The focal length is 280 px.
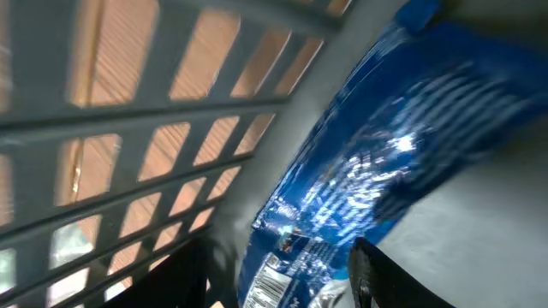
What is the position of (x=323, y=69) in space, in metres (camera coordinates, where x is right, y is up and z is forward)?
(0.019, 0.035, 0.113)

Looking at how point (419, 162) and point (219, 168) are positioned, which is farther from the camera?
point (219, 168)

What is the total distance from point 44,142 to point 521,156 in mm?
140

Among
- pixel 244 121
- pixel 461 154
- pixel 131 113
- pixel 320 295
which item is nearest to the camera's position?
pixel 131 113

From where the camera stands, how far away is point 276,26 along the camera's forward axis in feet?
0.264

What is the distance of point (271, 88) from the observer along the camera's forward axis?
0.105 m

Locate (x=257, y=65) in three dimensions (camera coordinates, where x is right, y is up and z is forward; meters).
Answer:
(-0.006, 0.028, 0.088)

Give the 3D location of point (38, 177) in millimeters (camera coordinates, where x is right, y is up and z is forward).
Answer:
(-55, -5, 63)

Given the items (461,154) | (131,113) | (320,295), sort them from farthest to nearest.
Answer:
(320,295) > (461,154) > (131,113)

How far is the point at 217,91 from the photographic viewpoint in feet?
0.276

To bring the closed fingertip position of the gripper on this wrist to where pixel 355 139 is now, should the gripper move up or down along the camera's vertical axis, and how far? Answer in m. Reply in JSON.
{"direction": "up", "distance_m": 0.039}

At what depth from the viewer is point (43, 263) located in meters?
0.088

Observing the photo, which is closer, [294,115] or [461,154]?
[461,154]

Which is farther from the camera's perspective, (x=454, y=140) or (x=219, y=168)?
(x=219, y=168)

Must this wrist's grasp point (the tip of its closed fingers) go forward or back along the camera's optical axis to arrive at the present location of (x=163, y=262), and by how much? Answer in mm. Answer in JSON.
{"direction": "back", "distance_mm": 20}

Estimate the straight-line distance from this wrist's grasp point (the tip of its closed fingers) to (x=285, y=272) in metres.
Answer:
0.049

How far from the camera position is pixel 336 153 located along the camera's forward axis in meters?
0.104

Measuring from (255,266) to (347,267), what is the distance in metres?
0.048

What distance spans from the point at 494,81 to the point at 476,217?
5.8cm

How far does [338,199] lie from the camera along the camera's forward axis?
0.362ft

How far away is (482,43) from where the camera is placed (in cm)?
7.8

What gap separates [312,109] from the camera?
12.2cm

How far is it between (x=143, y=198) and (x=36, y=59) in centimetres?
6.5

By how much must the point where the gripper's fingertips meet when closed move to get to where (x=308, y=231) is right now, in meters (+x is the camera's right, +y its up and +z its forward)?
(0.016, -0.001, 0.030)

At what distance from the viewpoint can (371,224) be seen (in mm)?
112

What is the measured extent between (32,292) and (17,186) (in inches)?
2.36

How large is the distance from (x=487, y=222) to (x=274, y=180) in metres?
0.092
